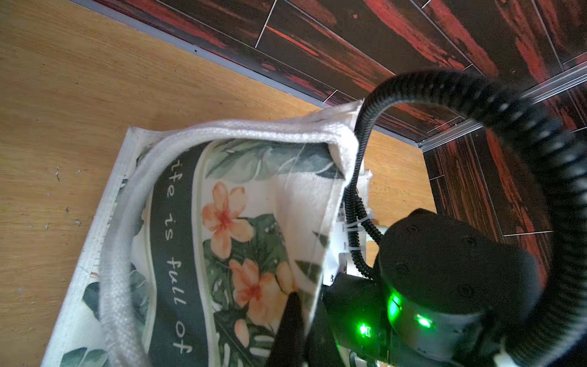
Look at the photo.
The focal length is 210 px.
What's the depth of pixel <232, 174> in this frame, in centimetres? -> 11
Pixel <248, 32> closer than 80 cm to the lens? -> Yes
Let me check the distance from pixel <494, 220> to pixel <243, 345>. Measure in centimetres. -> 88
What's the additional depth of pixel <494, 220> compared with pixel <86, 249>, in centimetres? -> 43
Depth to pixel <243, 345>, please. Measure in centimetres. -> 10
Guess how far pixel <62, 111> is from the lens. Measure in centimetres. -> 27
